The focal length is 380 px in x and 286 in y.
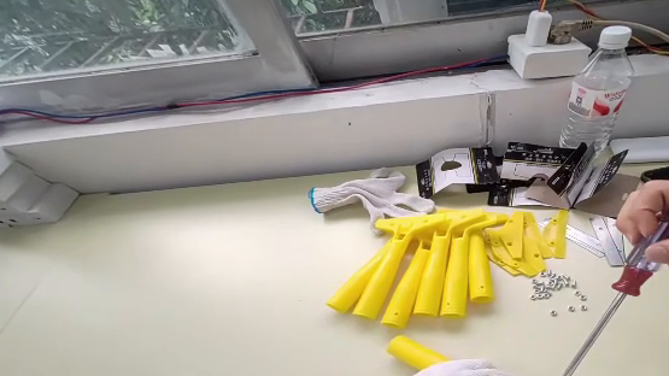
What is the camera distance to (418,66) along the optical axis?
0.65 meters

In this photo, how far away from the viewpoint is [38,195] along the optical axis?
2.629ft

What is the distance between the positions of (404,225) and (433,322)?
0.17m

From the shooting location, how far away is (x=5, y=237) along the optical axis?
0.80 m

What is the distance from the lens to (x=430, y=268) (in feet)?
1.41

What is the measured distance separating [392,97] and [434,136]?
0.09 metres

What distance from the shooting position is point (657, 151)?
1.632ft

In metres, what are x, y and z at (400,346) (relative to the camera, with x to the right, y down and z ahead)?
(0.062, 0.211, 0.357)

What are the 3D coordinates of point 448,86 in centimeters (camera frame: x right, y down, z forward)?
(16.4, -19.1, 56.7)

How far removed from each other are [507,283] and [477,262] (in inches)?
1.93

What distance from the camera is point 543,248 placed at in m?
0.42

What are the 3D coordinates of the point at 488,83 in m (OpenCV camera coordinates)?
(0.216, -0.196, 0.548)

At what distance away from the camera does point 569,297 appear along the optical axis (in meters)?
0.36

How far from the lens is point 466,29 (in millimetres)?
578

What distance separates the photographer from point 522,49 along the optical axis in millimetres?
520
